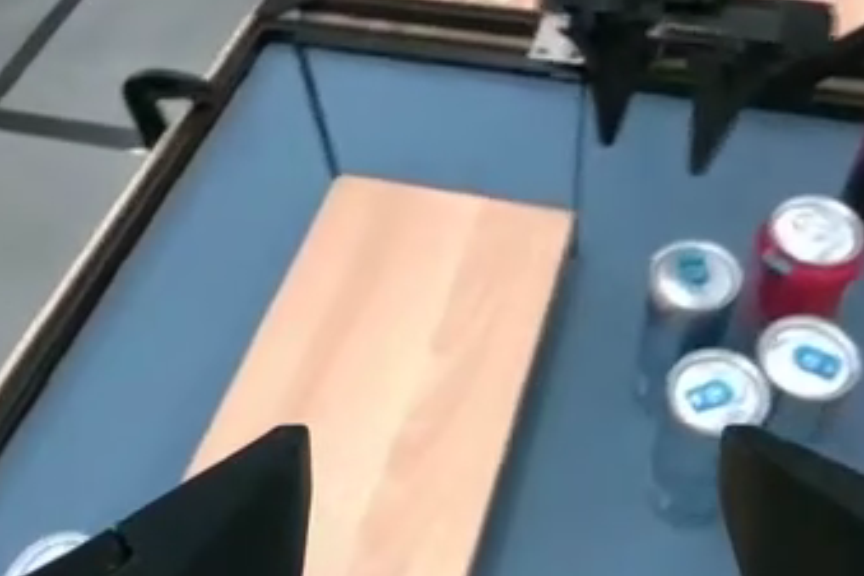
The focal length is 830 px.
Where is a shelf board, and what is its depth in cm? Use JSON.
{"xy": [411, 403], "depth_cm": 54.8}
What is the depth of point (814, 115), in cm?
71.5
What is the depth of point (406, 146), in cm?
74.6
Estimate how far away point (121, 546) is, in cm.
7.1
